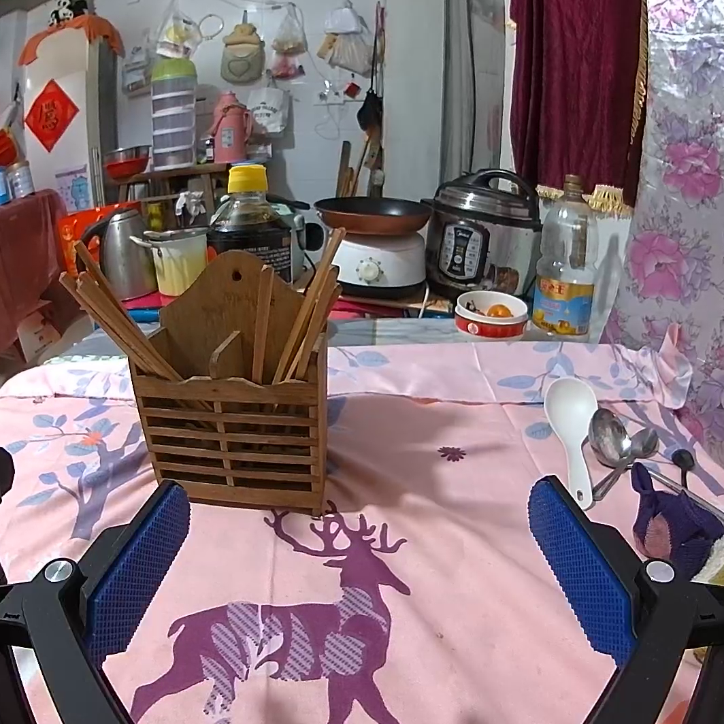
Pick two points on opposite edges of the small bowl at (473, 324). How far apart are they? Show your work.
Real span: about 11.7 cm
Opposite edges: (454, 314), (528, 317)
Span in the image = sqrt((528 - 454)^2 + (317 - 314)^2) = 74 px
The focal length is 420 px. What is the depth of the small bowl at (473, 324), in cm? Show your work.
Distance = focal length * real span / span in the image = 420 * 11.7 / 74 = 66.4 cm
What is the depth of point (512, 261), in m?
0.825
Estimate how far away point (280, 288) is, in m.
0.317
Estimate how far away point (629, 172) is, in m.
0.502
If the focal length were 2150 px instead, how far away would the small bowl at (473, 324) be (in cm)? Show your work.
Distance = focal length * real span / span in the image = 2150 * 11.7 / 74 = 339.9 cm
